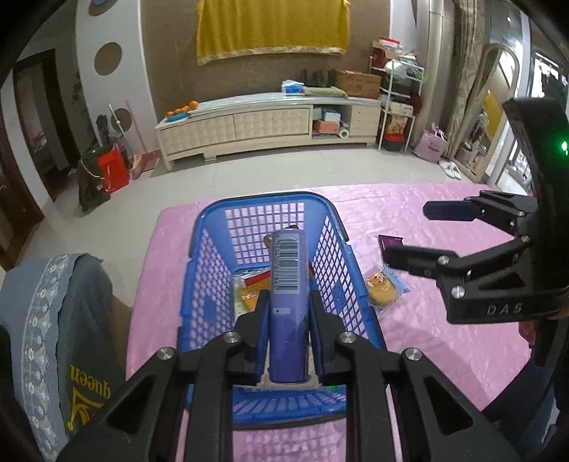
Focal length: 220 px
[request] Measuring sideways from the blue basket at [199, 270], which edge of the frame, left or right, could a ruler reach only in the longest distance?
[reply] Right.
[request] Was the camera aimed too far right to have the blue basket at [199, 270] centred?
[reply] Yes.
